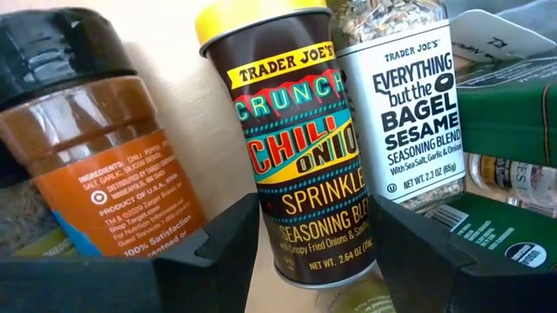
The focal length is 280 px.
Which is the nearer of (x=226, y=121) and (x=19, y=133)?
(x=19, y=133)

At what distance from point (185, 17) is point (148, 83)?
33 mm

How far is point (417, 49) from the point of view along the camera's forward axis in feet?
0.334

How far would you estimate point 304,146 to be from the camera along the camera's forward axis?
0.299ft

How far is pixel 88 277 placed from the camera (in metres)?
0.036

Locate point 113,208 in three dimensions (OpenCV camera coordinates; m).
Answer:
(-0.051, 0.015, 0.085)

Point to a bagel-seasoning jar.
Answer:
(409,113)

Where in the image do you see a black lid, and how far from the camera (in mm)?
(63, 54), 80 mm

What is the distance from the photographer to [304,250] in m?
0.099

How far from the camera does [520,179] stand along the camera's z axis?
0.473ft

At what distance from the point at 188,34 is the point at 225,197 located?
78mm

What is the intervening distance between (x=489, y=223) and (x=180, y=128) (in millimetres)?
152

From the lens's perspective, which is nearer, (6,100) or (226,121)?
(6,100)

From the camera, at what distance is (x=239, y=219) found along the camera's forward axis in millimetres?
82

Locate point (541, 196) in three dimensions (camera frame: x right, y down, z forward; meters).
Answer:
(0.130, 0.018, 0.139)

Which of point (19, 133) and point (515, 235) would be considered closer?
point (19, 133)

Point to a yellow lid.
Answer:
[252, 17]

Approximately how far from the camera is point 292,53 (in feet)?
0.281

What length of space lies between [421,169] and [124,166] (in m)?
0.107

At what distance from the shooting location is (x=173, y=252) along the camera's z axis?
0.064 metres
